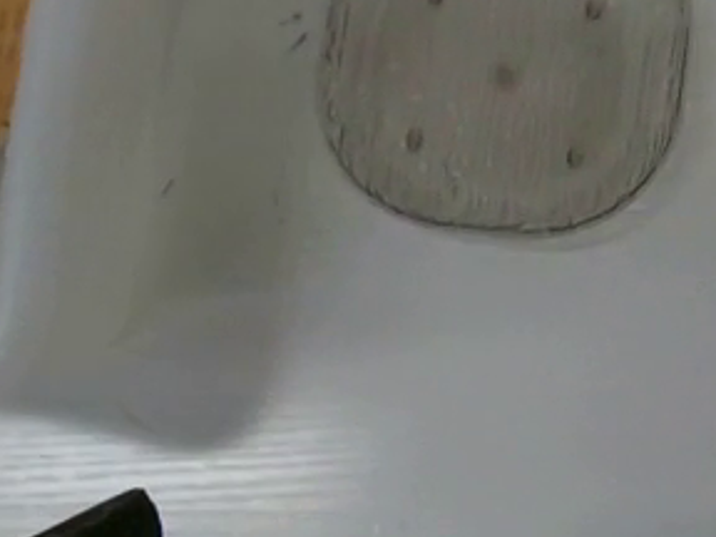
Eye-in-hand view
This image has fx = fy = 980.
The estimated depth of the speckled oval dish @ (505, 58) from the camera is 40.3 centimeters.
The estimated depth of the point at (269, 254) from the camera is 40.7 centimeters.
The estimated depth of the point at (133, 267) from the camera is 41.7 centimeters.
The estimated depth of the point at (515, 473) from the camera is 36.9 centimeters.
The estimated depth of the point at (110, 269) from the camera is 41.9 centimeters.
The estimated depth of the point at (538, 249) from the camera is 38.5 centimeters.
